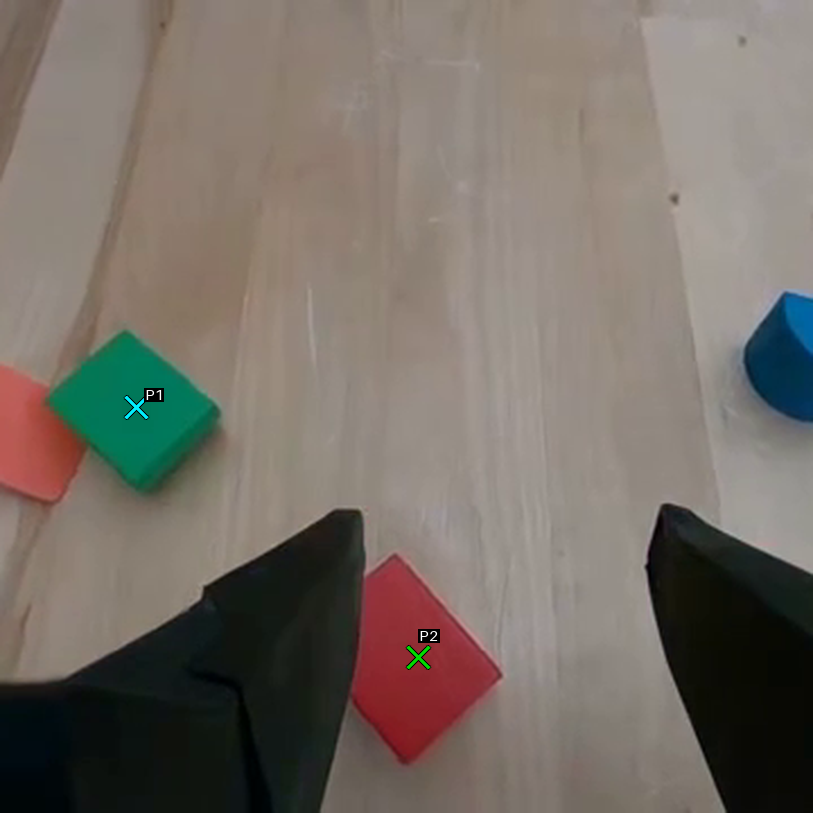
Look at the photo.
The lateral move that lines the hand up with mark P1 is 0.09 m left.
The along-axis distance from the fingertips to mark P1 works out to 0.09 m.
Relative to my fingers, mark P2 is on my left.
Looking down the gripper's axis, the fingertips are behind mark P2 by 0.04 m.
